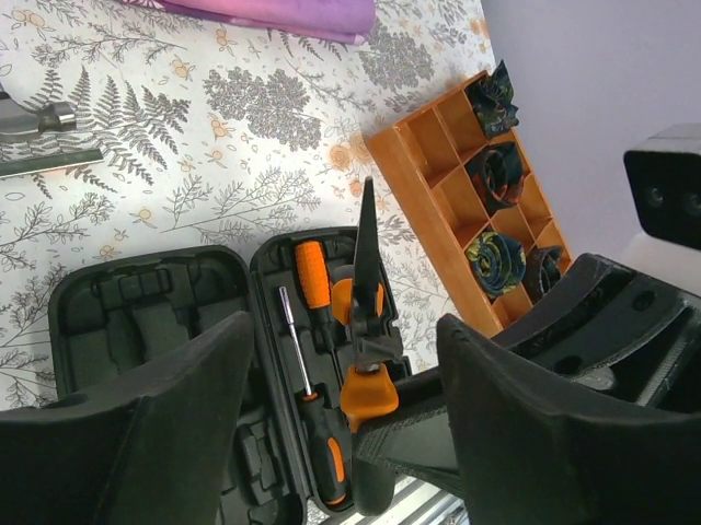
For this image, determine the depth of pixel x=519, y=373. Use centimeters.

About 9.1 cm.

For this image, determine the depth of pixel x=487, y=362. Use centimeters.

About 9.8 cm.

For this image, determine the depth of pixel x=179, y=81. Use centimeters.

About 37.7 cm.

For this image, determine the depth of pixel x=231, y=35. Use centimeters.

About 41.8 cm.

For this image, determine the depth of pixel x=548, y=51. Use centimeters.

About 73.0 cm.

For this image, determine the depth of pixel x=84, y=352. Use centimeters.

About 27.5 cm.

